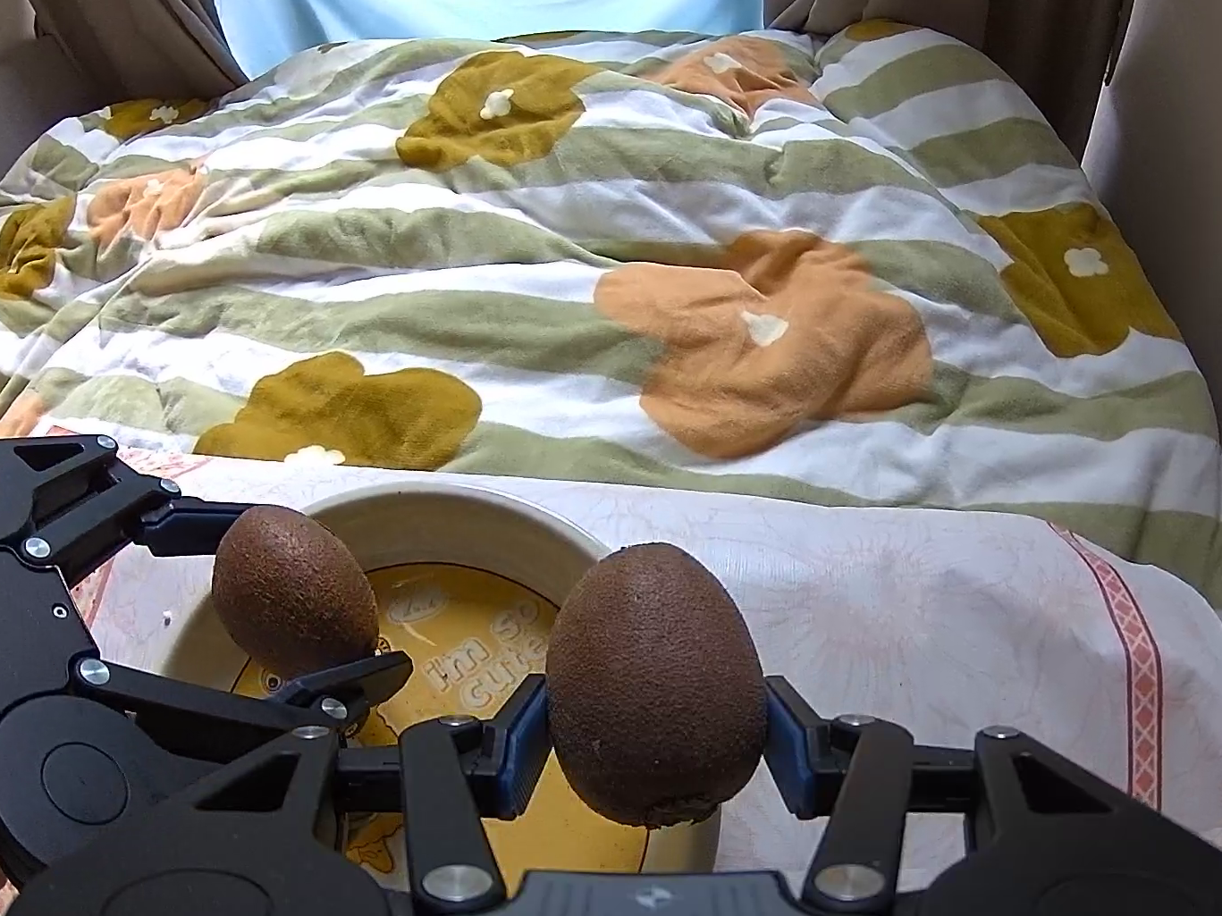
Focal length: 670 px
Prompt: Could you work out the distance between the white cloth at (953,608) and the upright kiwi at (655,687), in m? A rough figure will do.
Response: The estimated distance from the upright kiwi at (655,687) to the white cloth at (953,608) is 0.16 m.

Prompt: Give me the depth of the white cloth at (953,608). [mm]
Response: The white cloth at (953,608) lies at roughly 228 mm from the camera.

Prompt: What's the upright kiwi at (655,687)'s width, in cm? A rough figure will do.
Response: The width across the upright kiwi at (655,687) works out to 4 cm.

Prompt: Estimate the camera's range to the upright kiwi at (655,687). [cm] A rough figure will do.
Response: The upright kiwi at (655,687) is at a depth of 12 cm.

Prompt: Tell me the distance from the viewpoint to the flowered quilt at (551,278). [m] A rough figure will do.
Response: The flowered quilt at (551,278) sits 0.55 m from the camera.

